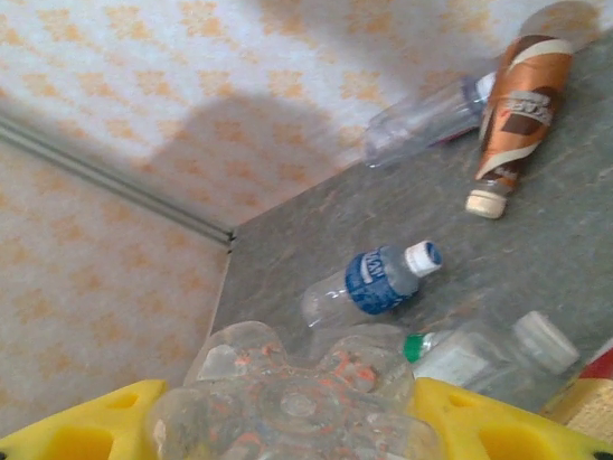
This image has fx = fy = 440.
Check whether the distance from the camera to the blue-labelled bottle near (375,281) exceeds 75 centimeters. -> No.
